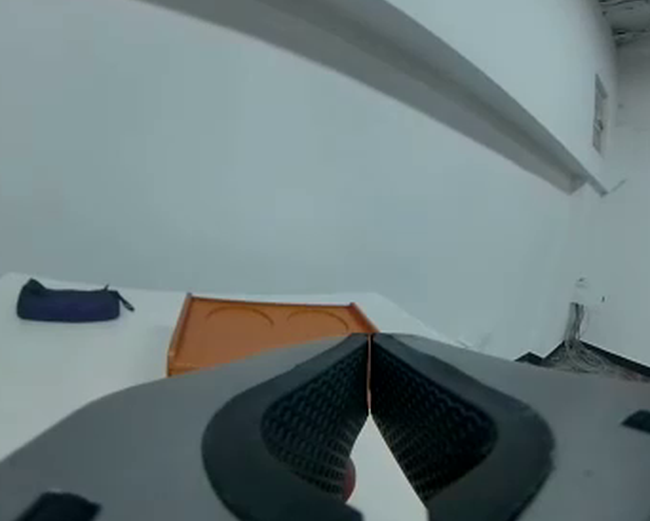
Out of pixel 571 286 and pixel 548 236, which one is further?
pixel 571 286

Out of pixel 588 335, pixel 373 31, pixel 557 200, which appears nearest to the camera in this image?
pixel 373 31

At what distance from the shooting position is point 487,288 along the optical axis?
4.231 ft

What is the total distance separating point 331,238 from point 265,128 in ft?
1.128

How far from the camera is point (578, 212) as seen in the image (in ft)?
5.427

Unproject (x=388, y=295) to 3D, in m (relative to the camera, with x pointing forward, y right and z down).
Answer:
(0.971, 0.213, 0.124)

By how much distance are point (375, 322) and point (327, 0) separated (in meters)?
0.774

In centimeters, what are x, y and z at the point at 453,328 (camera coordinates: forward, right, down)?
(123.1, 56.6, 32.3)

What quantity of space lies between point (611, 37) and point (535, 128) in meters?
2.086

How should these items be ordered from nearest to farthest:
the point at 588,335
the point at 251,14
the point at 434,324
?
the point at 251,14, the point at 434,324, the point at 588,335

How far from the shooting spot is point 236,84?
56.3 centimetres

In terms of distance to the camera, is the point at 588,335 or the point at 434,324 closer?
the point at 434,324

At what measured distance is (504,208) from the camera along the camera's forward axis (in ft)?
3.878

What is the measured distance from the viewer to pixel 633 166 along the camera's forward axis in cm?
150.5

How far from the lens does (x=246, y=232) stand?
692mm

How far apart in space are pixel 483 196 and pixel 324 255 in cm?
76.9

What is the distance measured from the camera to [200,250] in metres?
0.657

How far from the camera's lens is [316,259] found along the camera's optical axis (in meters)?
0.800

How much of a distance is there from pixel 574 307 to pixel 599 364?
0.560 meters

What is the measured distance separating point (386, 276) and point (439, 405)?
886 mm

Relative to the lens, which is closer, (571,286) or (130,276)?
(130,276)

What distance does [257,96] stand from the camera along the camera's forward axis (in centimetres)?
59.2

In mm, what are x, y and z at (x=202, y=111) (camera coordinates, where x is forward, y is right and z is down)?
(555, -278, -311)
